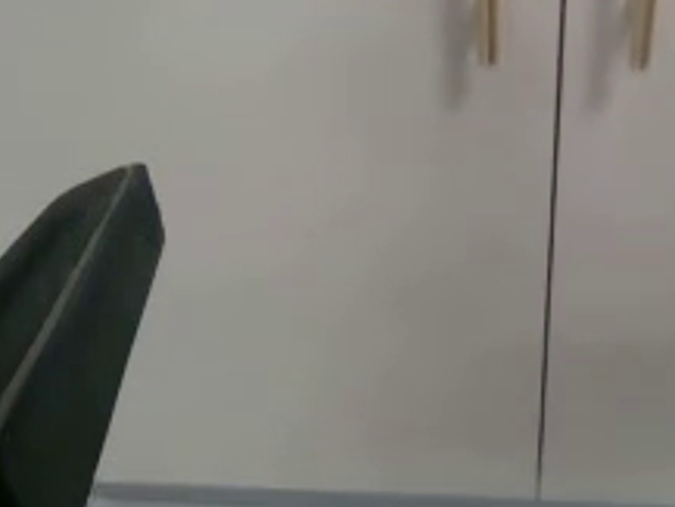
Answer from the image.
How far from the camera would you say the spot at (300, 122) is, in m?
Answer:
0.602 m
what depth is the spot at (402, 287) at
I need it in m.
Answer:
0.685 m
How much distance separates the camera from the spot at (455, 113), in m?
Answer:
0.578 m
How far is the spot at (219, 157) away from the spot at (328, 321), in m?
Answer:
0.156 m
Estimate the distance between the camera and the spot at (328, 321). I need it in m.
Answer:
0.720 m
